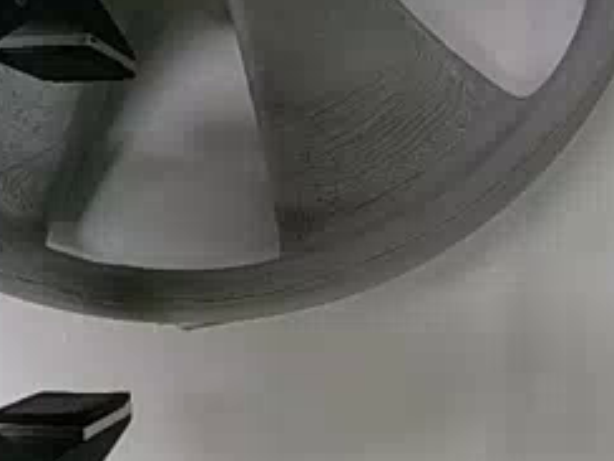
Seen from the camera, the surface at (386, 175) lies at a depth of eighteen centimetres.
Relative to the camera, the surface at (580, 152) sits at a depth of twenty centimetres.
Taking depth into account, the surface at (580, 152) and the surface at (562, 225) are three centimetres apart.
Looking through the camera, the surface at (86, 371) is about twenty-one centimetres away.
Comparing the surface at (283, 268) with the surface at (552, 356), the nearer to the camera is the surface at (283, 268).
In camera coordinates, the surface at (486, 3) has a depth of twenty centimetres.
